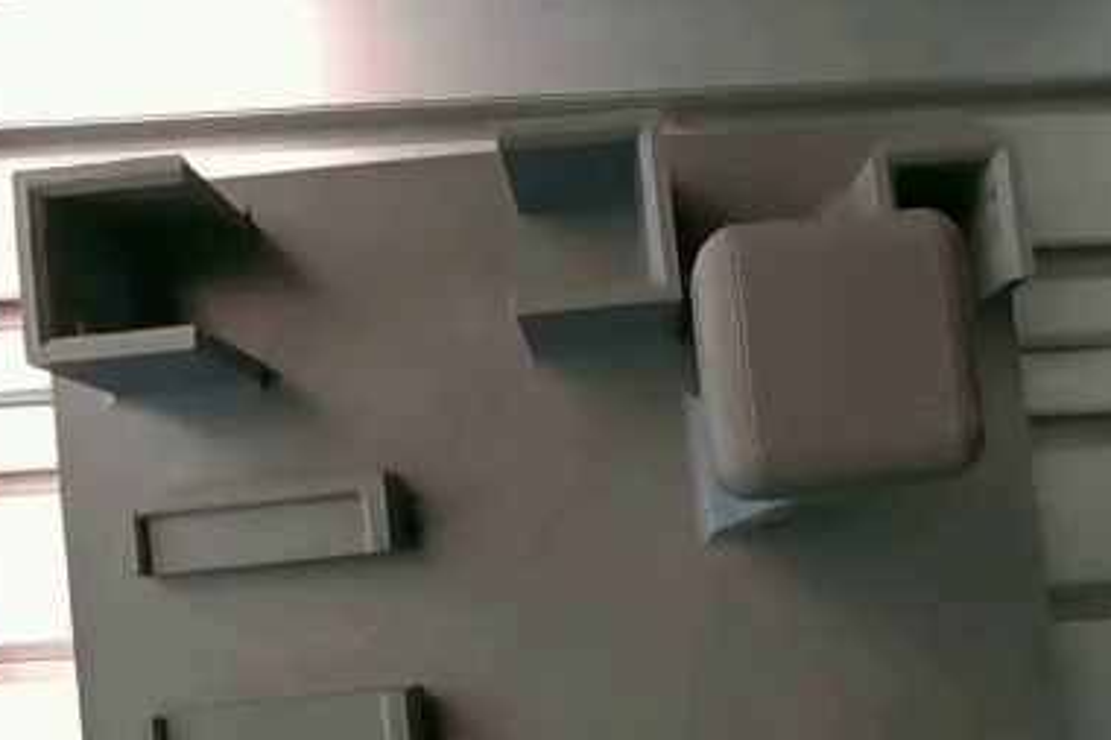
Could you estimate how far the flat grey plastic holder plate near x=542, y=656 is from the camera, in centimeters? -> 25.7 centimeters
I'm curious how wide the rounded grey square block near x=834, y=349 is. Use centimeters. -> 2.9 centimeters
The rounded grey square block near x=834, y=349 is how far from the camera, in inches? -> 4.8 inches
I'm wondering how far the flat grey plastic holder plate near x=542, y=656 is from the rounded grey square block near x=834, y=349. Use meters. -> 0.150 meters
